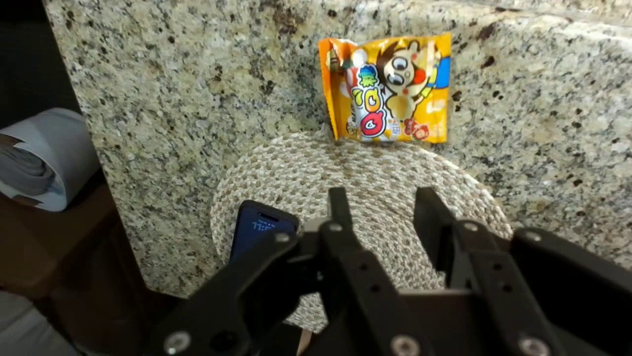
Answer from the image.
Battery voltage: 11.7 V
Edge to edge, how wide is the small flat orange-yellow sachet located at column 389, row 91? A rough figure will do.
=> Around 4 inches across.
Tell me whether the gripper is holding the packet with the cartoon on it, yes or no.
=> No, it isn't.
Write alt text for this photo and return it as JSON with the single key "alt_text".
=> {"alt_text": "View from above a granite counter with a colorful cartoon snack-style packet, a woven mat and a phone, with black gripper fingers in the foreground."}
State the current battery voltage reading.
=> 11.7 V
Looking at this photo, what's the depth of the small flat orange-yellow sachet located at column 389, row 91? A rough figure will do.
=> The camera is 12 inches from the small flat orange-yellow sachet located at column 389, row 91.
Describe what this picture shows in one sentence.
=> A black gripper reaches over a speckled granite surface holding a round woven mat, a dark phone with a lit screen, and an orange-yellow packet with a cartoon character on it.
